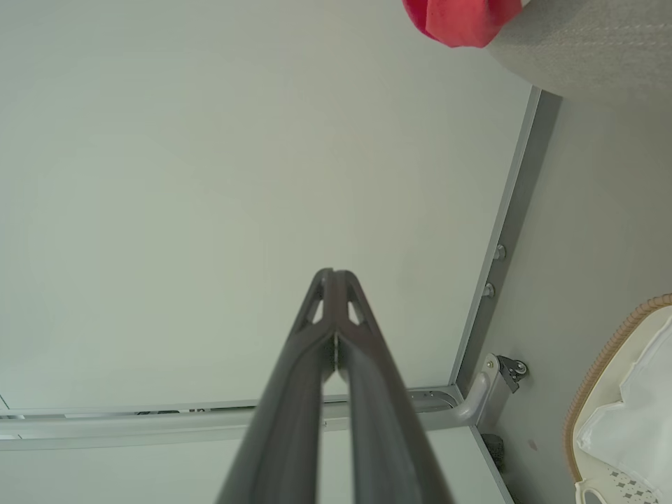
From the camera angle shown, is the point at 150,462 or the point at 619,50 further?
the point at 150,462

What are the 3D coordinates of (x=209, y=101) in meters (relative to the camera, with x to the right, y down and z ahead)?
(-0.207, -0.247, 0.551)

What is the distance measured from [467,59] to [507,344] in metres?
0.617

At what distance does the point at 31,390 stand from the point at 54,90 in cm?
72.7

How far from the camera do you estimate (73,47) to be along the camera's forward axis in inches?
19.21

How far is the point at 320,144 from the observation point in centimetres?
60.8

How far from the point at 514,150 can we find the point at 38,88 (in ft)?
2.683

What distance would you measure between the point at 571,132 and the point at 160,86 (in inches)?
27.65

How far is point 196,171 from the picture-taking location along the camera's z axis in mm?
600

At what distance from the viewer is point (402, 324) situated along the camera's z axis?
835 mm

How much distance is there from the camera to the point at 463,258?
0.761 metres

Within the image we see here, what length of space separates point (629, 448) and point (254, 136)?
0.685 m

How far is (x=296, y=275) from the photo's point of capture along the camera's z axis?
731 millimetres

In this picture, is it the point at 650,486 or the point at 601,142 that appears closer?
the point at 650,486

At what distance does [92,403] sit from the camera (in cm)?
83.8

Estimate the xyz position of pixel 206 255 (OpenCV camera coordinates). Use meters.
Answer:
(-0.259, 0.008, 0.680)

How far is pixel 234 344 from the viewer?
0.797 meters

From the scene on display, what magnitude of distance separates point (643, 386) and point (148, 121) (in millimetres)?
775

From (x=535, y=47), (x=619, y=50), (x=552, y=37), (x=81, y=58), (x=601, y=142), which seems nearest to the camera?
(x=619, y=50)

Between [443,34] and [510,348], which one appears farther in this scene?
[510,348]

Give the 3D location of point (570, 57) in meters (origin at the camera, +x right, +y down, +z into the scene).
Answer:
(0.152, -0.126, 0.222)

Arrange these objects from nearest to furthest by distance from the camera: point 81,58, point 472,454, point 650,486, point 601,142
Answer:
point 650,486, point 81,58, point 601,142, point 472,454

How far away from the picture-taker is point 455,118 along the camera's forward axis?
0.610 m
